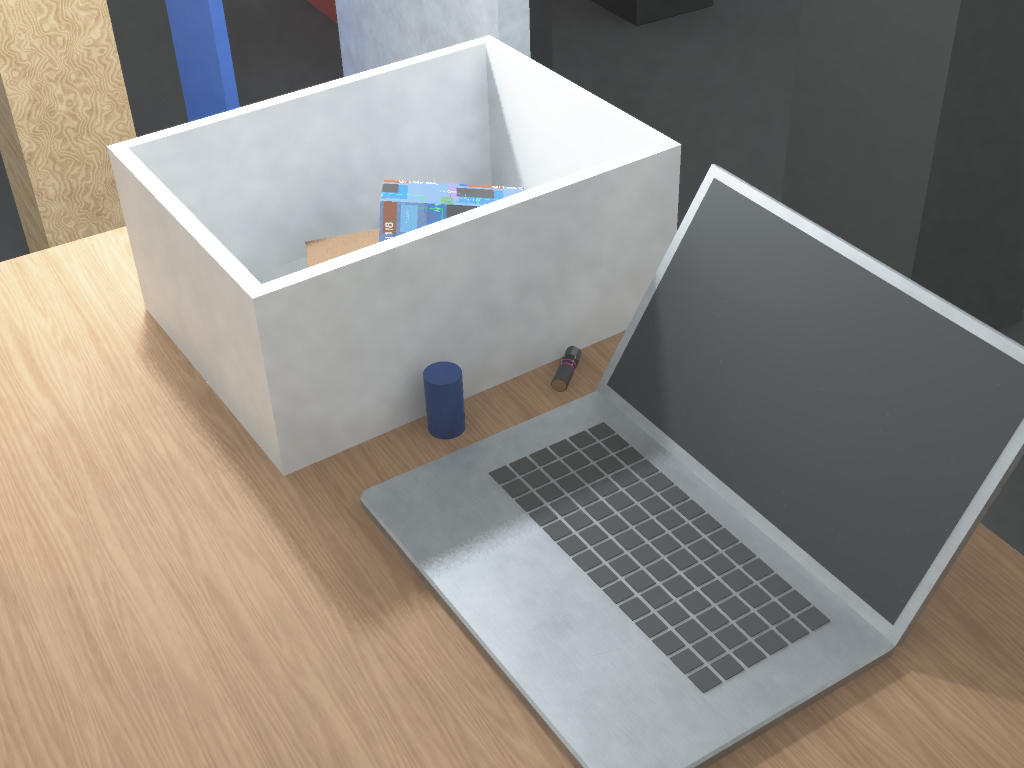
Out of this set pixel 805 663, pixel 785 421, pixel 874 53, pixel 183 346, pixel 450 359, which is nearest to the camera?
pixel 805 663

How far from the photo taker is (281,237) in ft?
4.239

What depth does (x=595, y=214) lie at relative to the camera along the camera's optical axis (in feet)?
3.645

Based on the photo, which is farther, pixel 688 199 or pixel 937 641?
pixel 688 199

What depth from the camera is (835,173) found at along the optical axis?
258.9 cm

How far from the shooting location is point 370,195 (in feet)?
4.355

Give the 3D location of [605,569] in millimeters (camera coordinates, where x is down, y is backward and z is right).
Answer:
(133, -947, 67)

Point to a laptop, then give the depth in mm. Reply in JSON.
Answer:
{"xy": [722, 493], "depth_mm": 1005}

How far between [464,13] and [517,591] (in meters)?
1.938

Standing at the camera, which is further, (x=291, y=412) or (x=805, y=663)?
(x=291, y=412)

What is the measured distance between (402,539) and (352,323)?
172 mm

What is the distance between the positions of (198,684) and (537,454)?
0.317 metres

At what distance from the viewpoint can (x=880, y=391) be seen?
3.009 feet

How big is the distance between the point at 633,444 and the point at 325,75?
305.1cm

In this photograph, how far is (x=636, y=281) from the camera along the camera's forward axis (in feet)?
3.878

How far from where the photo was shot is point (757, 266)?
3.312 feet

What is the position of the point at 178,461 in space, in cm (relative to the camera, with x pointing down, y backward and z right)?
(6.3, -107.7, -27.2)

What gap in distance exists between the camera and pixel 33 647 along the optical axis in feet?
3.022
